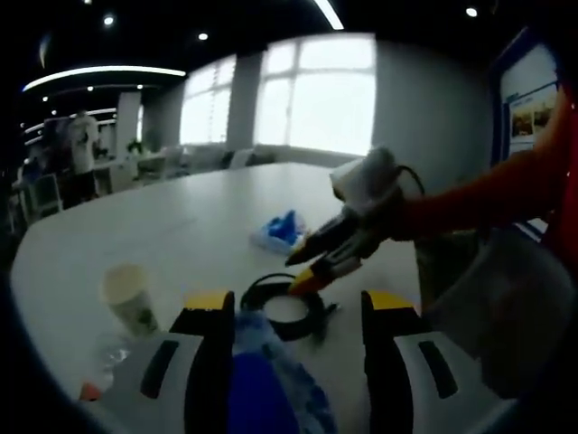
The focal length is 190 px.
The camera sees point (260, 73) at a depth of 2.44 m.
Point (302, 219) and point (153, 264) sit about 0.41 m from each other.
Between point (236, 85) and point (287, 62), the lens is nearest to point (287, 62).
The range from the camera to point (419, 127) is 1.72 m.
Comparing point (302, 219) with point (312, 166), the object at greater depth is point (312, 166).
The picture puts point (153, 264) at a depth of 0.28 m.
